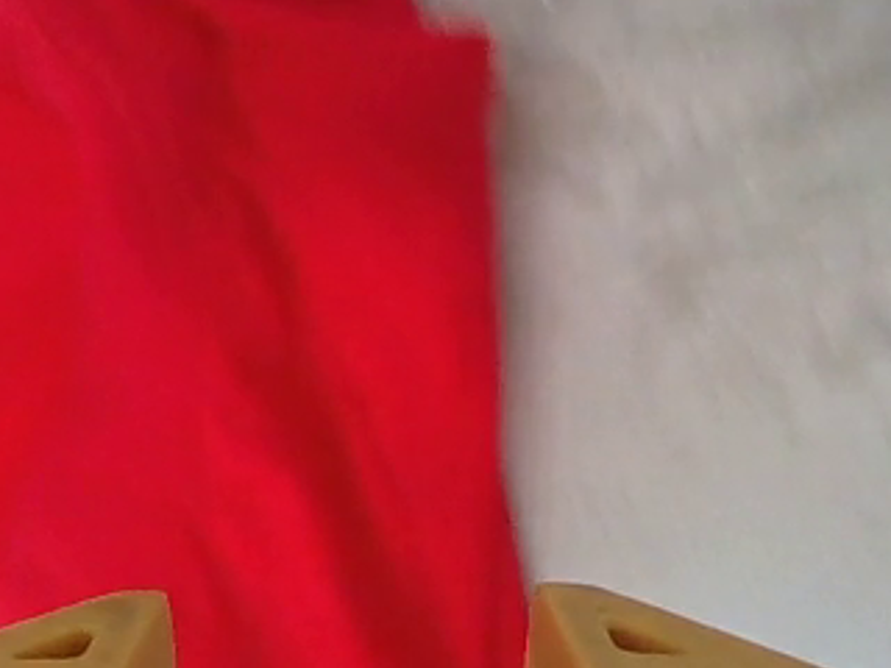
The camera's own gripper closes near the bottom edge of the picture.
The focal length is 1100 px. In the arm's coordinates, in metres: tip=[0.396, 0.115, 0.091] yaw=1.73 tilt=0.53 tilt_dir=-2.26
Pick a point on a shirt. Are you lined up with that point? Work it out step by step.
Shirt: pixel (71, 304)
Spot straight below the gripper: (541, 434)
Offset right in the image ≈ -0.069 m
Offset up in the image ≈ 0.019 m
Image right, in the arm's axes = (cos(yaw), sin(yaw)) = (cos(1.73), sin(1.73)) = (-0.159, 0.987)
Image up, in the arm's axes = (-sin(yaw), cos(yaw)) = (-0.987, -0.159)
Move = offset right × image right + offset up × image up = -0.069 × (-0.159, 0.987) + 0.019 × (-0.987, -0.159) = (-0.008, -0.071) m
Goal = tip + move = (0.396, 0.115) + (-0.008, -0.071) = (0.388, 0.044) m
Distance to move = √((-0.008)² + (-0.071)²) = 0.071 m
Lined up (within 0.02 m)? 0.071 ≥ 0.02, so no
